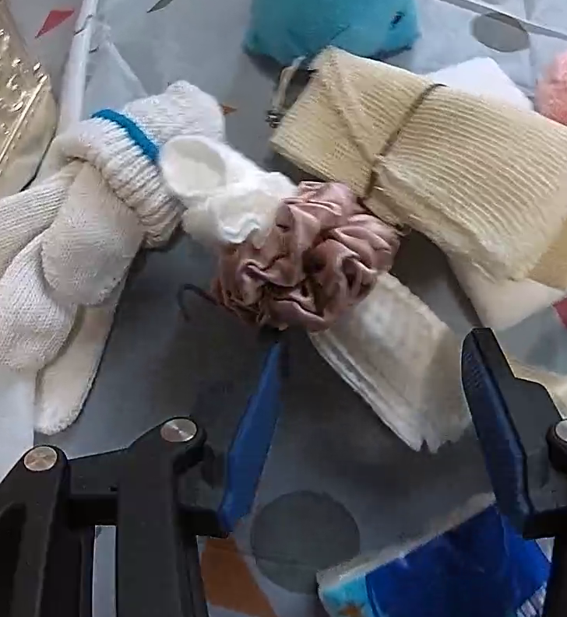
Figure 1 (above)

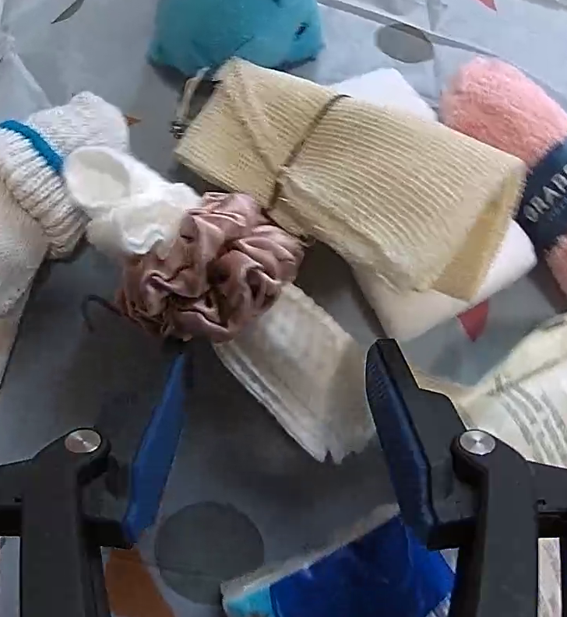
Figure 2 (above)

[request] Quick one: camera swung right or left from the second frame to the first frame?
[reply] left
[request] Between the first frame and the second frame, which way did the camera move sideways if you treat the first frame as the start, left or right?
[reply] right
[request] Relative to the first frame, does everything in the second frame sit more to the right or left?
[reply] left
